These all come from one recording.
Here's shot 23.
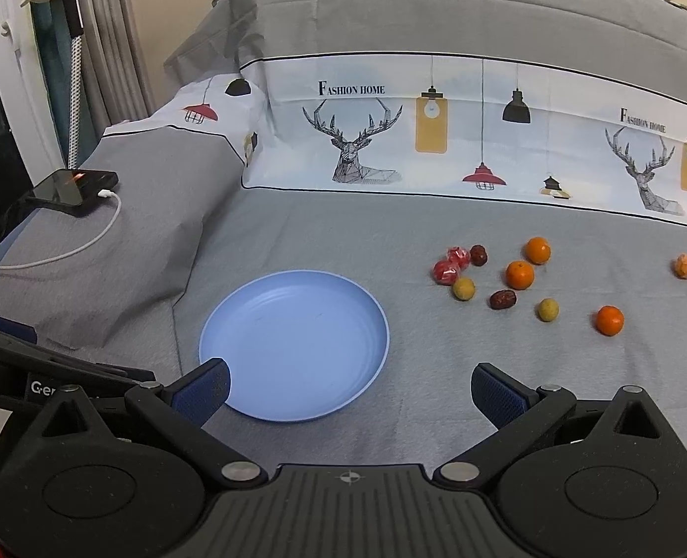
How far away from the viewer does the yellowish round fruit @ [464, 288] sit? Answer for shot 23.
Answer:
42.2 centimeters
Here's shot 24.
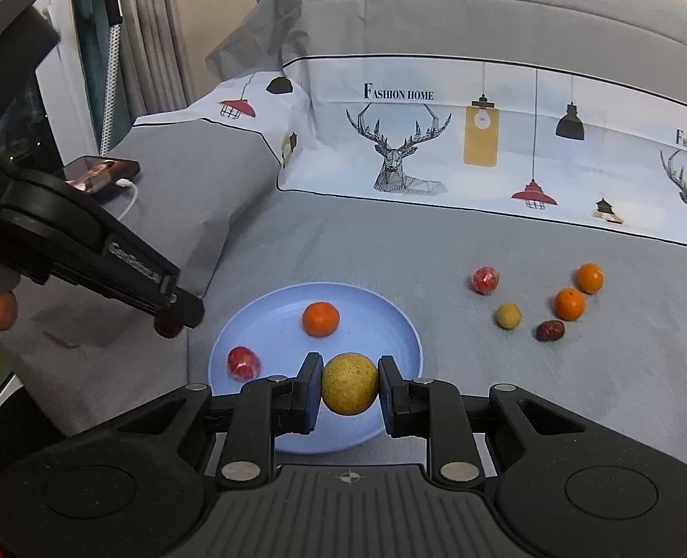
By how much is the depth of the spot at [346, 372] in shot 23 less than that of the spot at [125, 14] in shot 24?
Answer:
20.5 centimeters
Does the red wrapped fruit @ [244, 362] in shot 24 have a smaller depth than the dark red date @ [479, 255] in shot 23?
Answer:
Yep
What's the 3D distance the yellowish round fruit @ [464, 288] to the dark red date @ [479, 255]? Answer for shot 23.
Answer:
6.9 centimeters
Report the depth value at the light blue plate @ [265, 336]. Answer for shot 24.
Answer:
37.9 centimeters
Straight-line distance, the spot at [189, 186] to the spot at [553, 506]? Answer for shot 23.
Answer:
51.5 centimeters
